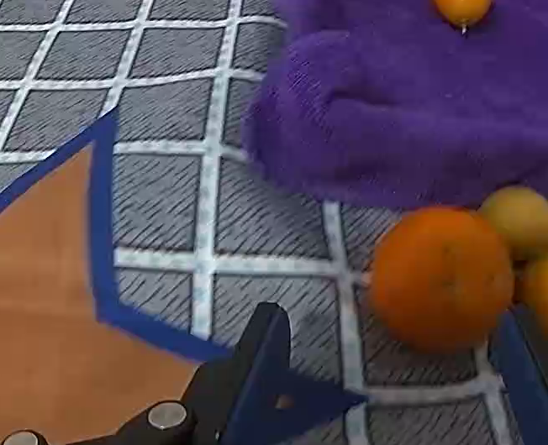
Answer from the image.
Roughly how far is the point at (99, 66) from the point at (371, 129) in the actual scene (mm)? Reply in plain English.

The point at (371, 129) lies at a distance from the point at (99, 66) of about 121 mm.

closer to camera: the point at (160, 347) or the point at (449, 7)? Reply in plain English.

Between the point at (160, 347) and the point at (449, 7), the one more in the foreground is the point at (160, 347).

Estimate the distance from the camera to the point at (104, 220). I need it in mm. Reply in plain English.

From where the picture was taken, the point at (104, 220) is about 157 mm away.

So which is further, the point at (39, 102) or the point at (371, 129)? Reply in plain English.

Of the point at (39, 102) and the point at (371, 129), the one farther from the camera is the point at (39, 102).

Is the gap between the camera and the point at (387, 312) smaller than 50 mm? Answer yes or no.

No.

